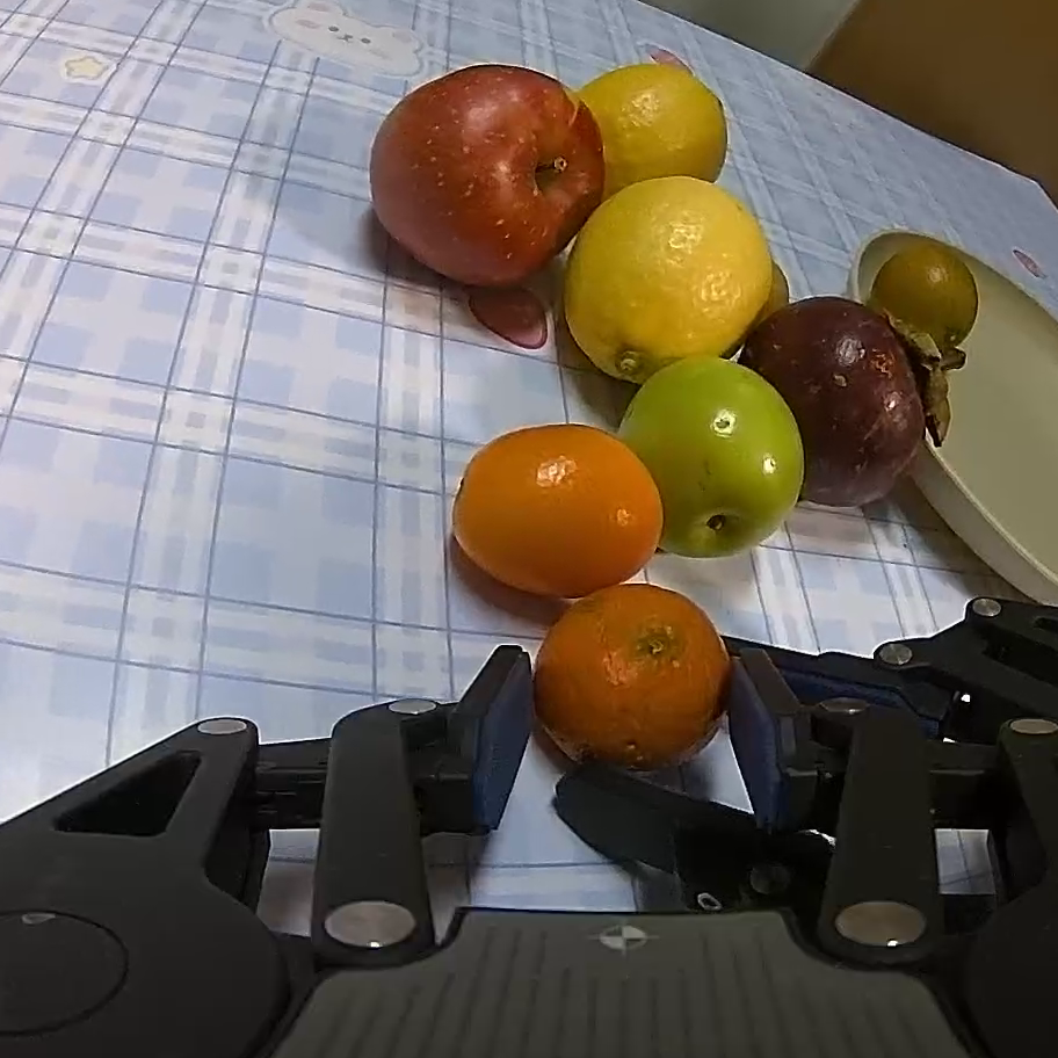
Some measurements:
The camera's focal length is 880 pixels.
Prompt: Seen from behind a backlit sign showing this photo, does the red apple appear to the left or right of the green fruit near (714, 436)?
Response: Right

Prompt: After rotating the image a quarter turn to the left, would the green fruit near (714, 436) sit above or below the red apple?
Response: Above

